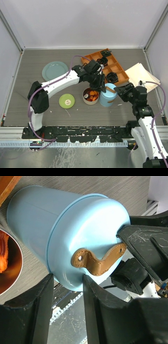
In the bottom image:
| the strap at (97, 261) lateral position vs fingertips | right: 2.8cm |
